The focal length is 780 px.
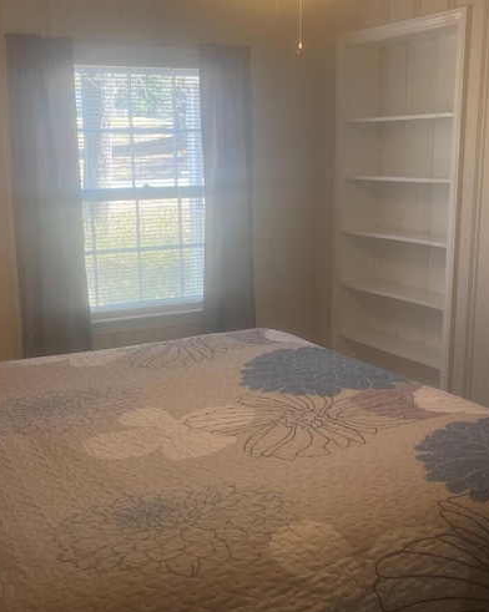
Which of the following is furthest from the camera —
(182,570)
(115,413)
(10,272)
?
(10,272)

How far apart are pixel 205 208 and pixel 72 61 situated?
99cm

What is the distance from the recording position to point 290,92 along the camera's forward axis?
176 inches

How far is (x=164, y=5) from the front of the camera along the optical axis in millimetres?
4060

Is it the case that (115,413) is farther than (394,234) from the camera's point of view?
No

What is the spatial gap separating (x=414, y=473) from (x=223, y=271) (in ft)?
8.62

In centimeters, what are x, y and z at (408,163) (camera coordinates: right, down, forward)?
(87, -75, 422)

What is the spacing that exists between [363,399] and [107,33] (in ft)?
8.23

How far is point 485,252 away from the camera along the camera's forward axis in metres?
3.59

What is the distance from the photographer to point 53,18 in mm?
3810

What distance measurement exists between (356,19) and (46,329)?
2.28 metres

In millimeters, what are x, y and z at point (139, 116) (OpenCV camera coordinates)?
(-548, -979, 4107)

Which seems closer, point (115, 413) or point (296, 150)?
point (115, 413)

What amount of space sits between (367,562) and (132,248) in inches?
117

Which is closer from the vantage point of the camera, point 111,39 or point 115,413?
point 115,413

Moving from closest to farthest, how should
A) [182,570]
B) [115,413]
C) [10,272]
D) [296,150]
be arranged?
[182,570]
[115,413]
[10,272]
[296,150]

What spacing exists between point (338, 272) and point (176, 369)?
1.98 metres

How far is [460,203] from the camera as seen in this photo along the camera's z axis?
369 centimetres

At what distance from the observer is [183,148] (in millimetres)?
4232

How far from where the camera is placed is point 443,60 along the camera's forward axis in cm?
395

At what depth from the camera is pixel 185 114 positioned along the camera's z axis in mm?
4221

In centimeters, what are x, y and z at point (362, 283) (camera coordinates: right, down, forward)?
(67, -12, 446)

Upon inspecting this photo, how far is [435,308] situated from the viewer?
4.00 metres
